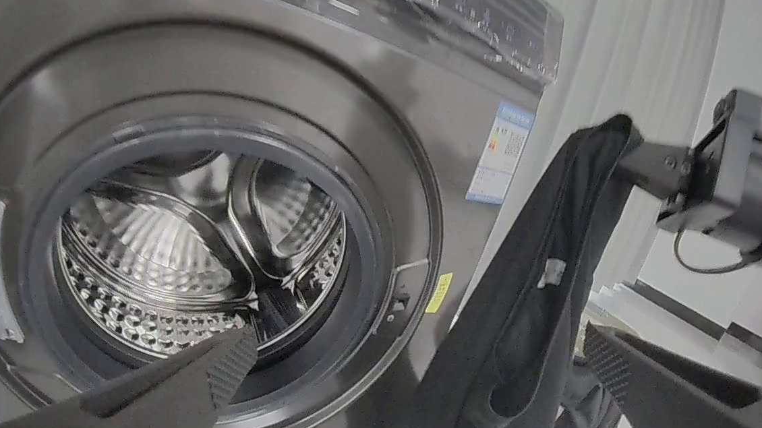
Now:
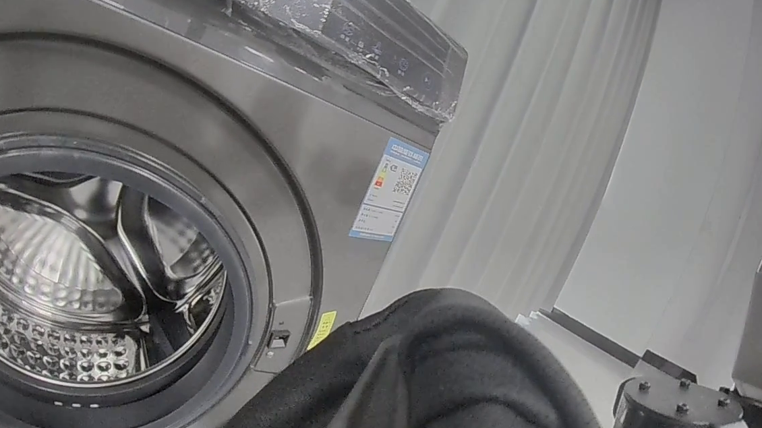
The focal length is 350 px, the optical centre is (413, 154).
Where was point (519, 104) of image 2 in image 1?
[598, 70]
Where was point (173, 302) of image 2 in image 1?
[280, 279]
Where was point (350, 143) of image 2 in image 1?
[466, 108]
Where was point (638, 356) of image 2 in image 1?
[724, 329]
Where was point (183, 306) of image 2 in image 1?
[289, 282]
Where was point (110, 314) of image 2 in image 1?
[220, 294]
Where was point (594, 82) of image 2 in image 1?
[670, 43]
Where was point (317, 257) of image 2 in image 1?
[436, 221]
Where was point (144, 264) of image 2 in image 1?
[252, 244]
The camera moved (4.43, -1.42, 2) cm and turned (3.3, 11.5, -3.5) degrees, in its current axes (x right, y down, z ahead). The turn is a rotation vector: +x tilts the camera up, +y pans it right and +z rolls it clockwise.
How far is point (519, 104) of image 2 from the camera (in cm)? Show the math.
Match in image 1: (598, 70)
Lens distortion: too large to triangulate
Depth by eye ≈ 125.3 cm
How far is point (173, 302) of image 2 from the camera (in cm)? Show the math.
Match in image 1: (280, 279)
Lens distortion: too large to triangulate
Depth by eye ≈ 52.4 cm
